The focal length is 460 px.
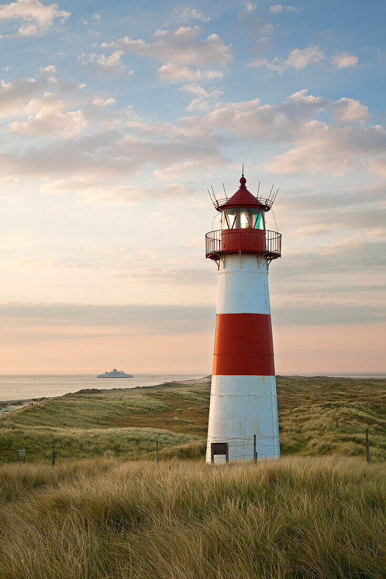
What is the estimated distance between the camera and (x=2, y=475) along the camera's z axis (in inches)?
432

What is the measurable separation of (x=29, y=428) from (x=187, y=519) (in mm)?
21414

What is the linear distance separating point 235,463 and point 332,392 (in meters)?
62.4

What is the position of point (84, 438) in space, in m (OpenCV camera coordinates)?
(-5.52, 7.60, 23.50)

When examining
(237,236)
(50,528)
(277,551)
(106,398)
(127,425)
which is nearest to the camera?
(277,551)

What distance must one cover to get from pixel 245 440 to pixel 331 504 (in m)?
7.90

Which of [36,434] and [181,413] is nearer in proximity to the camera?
[36,434]

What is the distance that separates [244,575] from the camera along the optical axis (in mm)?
4207

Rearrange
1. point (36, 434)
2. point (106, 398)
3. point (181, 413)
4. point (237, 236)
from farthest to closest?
point (106, 398)
point (181, 413)
point (36, 434)
point (237, 236)

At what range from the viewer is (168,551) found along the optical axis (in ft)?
16.1

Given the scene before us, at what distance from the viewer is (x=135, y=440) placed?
80.5 ft

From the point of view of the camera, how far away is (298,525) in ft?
17.5

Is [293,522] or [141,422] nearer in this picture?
[293,522]

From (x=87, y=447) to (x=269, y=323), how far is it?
39.1ft

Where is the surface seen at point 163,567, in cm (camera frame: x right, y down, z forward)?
(-29, 275, 456)

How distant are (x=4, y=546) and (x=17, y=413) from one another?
29248 mm

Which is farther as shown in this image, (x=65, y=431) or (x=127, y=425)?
(x=127, y=425)

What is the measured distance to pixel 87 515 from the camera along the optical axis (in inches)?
255

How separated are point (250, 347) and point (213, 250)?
11.0 feet

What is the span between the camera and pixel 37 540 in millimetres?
5484

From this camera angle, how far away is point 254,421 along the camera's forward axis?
46.2 ft

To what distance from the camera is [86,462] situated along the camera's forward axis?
528 inches

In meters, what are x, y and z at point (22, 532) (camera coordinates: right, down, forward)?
(-2.14, 3.06, 5.80)
